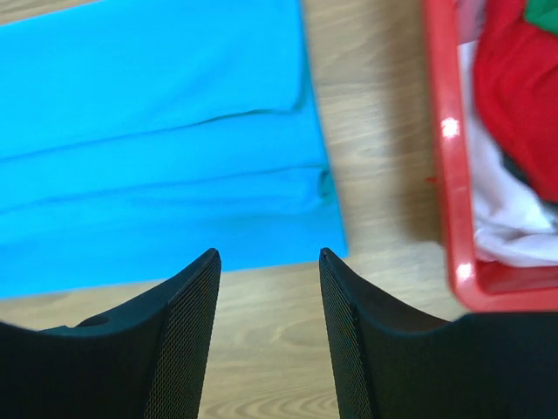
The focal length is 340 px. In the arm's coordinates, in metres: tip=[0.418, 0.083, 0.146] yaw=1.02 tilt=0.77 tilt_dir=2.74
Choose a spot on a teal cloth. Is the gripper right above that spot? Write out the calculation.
Teal cloth: pixel (539, 17)
Going straight down, the gripper lands at: (297, 218)
Error right in the image ≈ 0.136 m
Error up in the image ≈ 0.116 m
Image right, in the arm's axes = (cos(yaw), sin(yaw)) = (cos(1.02), sin(1.02)) = (0.523, 0.852)
Image up, in the arm's axes = (-sin(yaw), cos(yaw)) = (-0.852, 0.523)
Move = error right * image right + error up * image up = 0.136 * (0.523, 0.852) + 0.116 * (-0.852, 0.523) = (-0.028, 0.177) m
Goal = tip + move = (0.418, 0.083) + (-0.028, 0.177) = (0.390, 0.260) m
Distance to move = sqrt((-0.028)^2 + 0.177^2) = 0.179 m
Lined up (within 0.02 m)? 0.179 >= 0.02, so no
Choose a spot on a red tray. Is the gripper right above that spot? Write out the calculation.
Red tray: pixel (486, 287)
Going straight down, the gripper lands at: (297, 218)
Error right in the image ≈ 0.115 m
Error up in the image ≈ -0.030 m
Image right, in the arm's axes = (cos(yaw), sin(yaw)) = (cos(1.02), sin(1.02)) = (0.523, 0.852)
Image up, in the arm's axes = (-sin(yaw), cos(yaw)) = (-0.852, 0.523)
Move = error right * image right + error up * image up = 0.115 * (0.523, 0.852) + (-0.030) * (-0.852, 0.523) = (0.086, 0.082) m
Goal = tip + move = (0.418, 0.083) + (0.086, 0.082) = (0.504, 0.165) m
Distance to move = sqrt(0.086^2 + 0.082^2) = 0.119 m
Lined up (within 0.02 m)? 0.119 >= 0.02, so no
